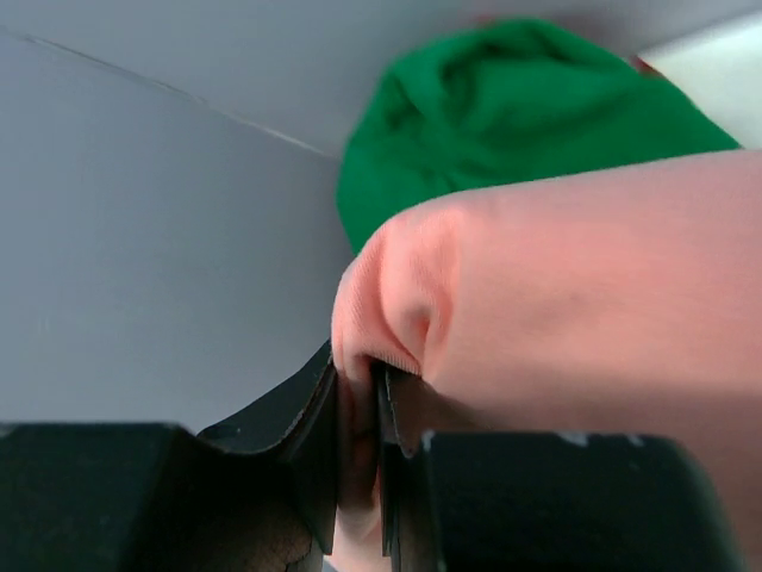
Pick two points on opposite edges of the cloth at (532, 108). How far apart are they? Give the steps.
Real size ~ 16.6 cm
Endpoints: (344, 160), (656, 75)
Apparent size = sqrt((656 - 344)**2 + (160 - 75)**2) = 323 px
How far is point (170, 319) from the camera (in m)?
0.317
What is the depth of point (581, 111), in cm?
20.0
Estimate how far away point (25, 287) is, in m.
0.258
